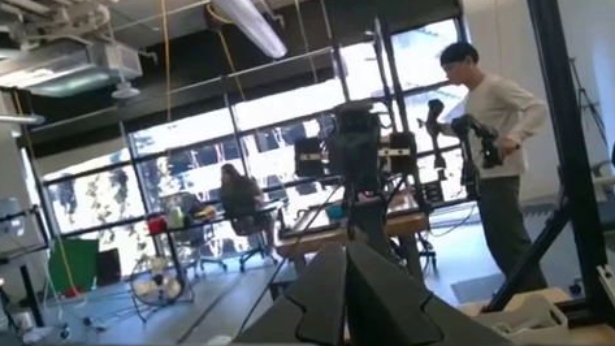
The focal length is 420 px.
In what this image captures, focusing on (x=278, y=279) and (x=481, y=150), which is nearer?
(x=481, y=150)

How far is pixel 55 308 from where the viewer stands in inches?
173.64

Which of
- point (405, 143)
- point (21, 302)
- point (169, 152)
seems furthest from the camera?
point (169, 152)

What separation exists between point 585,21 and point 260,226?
3358mm

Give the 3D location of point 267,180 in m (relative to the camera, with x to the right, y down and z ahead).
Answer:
(-0.424, 0.080, 4.439)

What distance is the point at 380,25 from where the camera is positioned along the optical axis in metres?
4.393

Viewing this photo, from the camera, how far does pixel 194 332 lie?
3352 mm

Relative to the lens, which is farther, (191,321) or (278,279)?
(191,321)

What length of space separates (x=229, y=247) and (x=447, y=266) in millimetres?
2276

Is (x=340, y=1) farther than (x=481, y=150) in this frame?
Yes

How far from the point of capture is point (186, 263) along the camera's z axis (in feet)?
14.787

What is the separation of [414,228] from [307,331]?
6.484ft

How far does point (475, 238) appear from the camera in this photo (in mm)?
3881

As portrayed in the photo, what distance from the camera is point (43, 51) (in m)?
4.391

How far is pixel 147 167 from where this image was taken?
4.908 meters

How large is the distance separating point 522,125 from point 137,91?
4234 millimetres

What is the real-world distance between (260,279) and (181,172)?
60.80 inches

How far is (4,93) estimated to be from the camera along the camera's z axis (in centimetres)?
493.2

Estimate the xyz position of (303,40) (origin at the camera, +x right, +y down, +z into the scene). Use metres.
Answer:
(-0.043, -1.420, 4.612)

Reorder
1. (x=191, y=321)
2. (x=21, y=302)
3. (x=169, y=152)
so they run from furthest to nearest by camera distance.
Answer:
(x=169, y=152)
(x=21, y=302)
(x=191, y=321)

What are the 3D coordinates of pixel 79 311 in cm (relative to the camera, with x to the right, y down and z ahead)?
(-250.3, 152.5, 454.1)

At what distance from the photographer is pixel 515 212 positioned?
7.579ft

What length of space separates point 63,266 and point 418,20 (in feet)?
15.353
